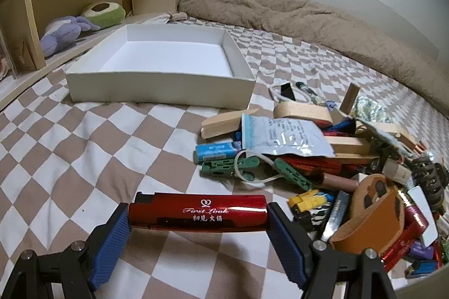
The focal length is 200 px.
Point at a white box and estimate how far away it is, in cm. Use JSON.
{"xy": [160, 87], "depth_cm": 24.1}
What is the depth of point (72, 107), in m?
0.238
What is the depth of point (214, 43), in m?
0.466
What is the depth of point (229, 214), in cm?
10.3
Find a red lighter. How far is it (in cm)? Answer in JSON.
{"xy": [198, 213], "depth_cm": 10.3}
